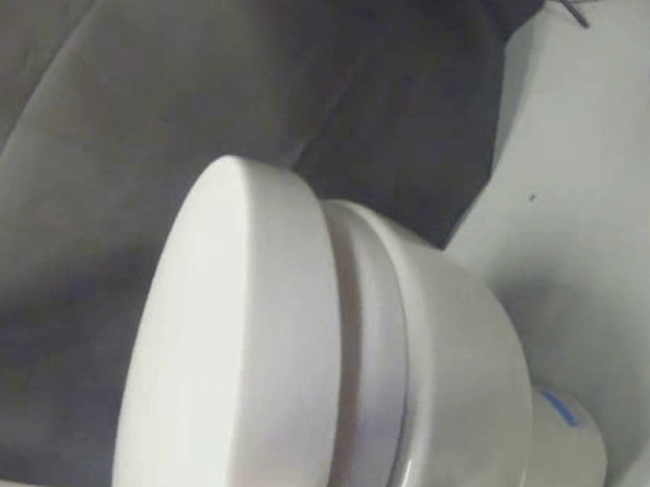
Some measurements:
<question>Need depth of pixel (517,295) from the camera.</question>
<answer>48.7 centimetres</answer>
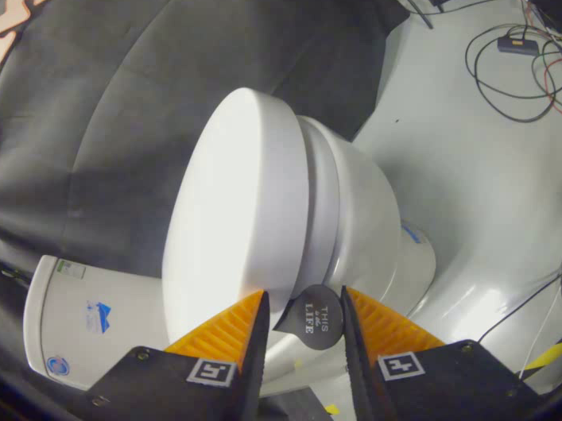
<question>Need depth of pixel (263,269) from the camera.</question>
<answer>14.1 centimetres</answer>
